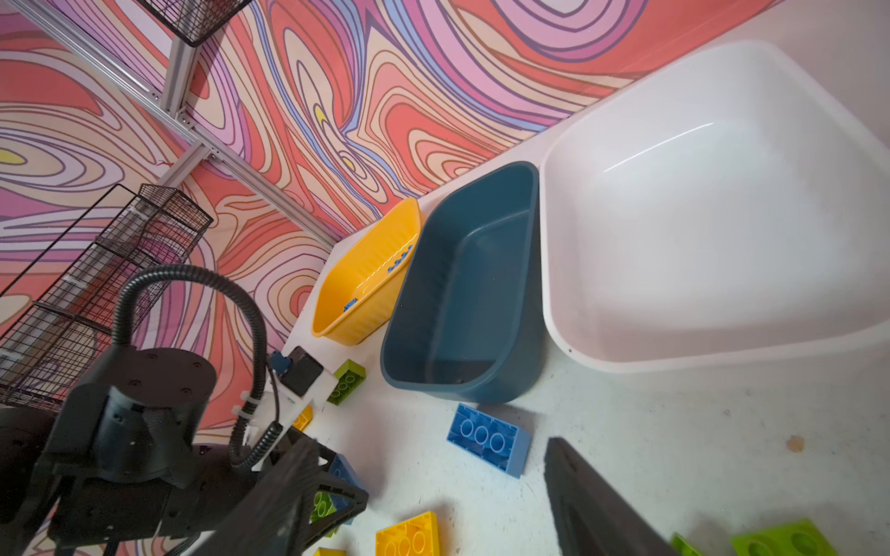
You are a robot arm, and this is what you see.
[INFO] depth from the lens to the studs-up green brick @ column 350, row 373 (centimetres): 43.5
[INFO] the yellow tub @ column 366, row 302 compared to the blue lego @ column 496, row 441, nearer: blue lego
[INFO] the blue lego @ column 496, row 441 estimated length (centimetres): 6.8
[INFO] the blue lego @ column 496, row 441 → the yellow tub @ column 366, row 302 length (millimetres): 252
